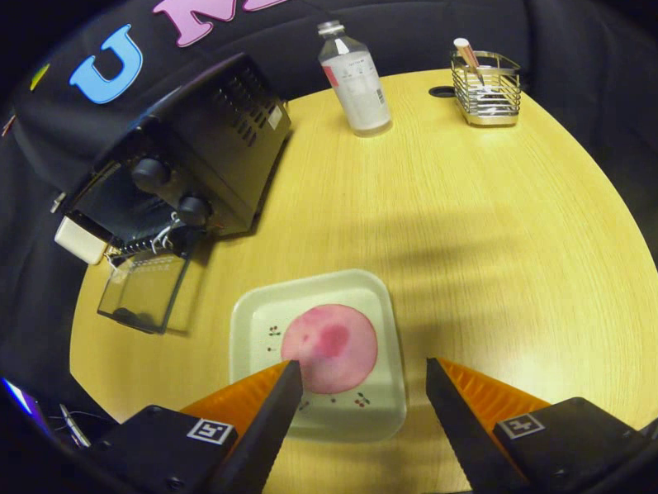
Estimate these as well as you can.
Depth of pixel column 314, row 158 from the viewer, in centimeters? 37.6
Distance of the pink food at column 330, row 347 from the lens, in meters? 0.201
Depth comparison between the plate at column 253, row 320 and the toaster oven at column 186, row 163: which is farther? plate
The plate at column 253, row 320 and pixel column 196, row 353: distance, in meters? 0.093
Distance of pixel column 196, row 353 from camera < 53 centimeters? Yes.
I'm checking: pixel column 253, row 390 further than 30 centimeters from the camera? No.
